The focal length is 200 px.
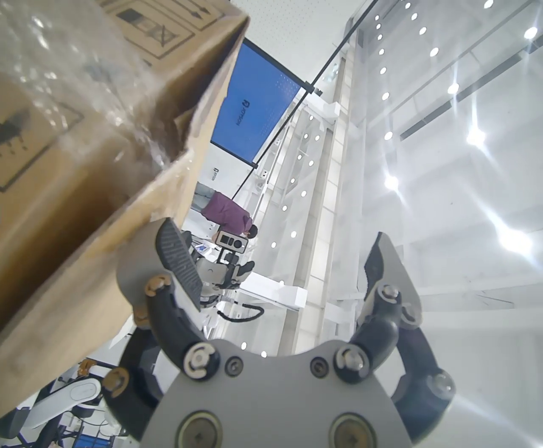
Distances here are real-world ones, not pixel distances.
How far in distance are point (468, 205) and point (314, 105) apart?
6930mm

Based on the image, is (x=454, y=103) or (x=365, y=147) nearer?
(x=454, y=103)

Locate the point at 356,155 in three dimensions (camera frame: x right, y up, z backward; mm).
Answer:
(3337, 2883, -8480)

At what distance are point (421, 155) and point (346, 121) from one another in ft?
14.78

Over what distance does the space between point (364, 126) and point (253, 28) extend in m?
8.38

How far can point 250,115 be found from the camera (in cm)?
243.4

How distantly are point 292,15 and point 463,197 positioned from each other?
5.33 metres

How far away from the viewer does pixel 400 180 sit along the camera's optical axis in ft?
20.69

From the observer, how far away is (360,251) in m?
6.79

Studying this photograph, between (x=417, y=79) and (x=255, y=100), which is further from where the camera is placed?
(x=417, y=79)

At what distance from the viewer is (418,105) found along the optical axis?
6613 millimetres

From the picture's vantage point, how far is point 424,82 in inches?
257.93

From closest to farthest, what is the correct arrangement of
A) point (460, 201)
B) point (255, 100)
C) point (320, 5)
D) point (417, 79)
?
point (320, 5) → point (255, 100) → point (460, 201) → point (417, 79)

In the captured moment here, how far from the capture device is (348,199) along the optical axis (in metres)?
8.12

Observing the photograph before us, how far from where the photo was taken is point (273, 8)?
61.69 inches

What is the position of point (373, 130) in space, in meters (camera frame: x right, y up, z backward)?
(3.896, 3.758, -8.059)

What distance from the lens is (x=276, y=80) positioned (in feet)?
6.68
